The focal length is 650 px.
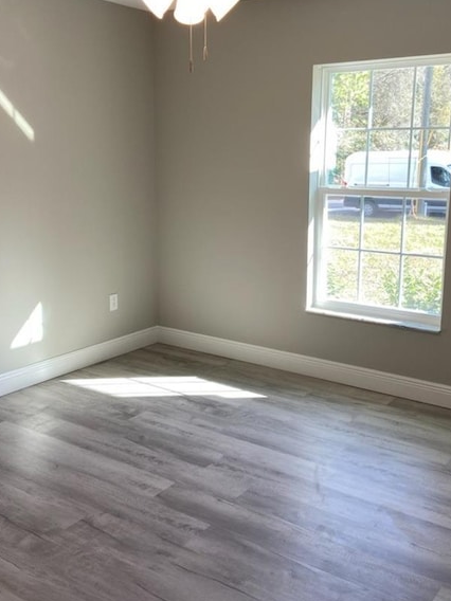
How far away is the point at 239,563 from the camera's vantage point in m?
2.44

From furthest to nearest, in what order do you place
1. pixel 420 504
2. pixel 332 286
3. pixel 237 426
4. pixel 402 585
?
pixel 332 286 → pixel 237 426 → pixel 420 504 → pixel 402 585

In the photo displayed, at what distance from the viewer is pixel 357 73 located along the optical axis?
13.1 feet

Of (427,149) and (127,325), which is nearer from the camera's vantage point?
(427,149)

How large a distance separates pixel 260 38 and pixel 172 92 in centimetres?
82

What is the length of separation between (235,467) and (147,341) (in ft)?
6.91

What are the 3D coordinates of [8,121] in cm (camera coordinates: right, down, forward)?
(-126, -105, 381)

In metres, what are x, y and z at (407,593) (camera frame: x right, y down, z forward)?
(0.63, 1.02, 2.29)

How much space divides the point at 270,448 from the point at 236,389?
33.0 inches

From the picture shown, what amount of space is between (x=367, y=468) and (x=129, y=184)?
265cm

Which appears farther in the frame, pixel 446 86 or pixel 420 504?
pixel 446 86

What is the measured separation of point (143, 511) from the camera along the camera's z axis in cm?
277

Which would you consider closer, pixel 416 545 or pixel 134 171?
pixel 416 545

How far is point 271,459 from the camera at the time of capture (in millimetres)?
3230

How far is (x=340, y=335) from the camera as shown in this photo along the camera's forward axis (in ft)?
13.9

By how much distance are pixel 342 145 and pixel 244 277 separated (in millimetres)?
1138

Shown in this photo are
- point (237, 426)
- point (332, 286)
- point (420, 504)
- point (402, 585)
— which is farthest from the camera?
point (332, 286)

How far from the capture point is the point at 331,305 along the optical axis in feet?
14.3

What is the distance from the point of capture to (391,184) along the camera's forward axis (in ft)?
13.0

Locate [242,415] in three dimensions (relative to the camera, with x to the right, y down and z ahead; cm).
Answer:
(10, 66, 376)

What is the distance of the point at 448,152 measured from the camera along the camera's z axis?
147 inches

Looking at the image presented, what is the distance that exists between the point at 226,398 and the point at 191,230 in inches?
55.7

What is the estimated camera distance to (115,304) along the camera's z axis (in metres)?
4.79
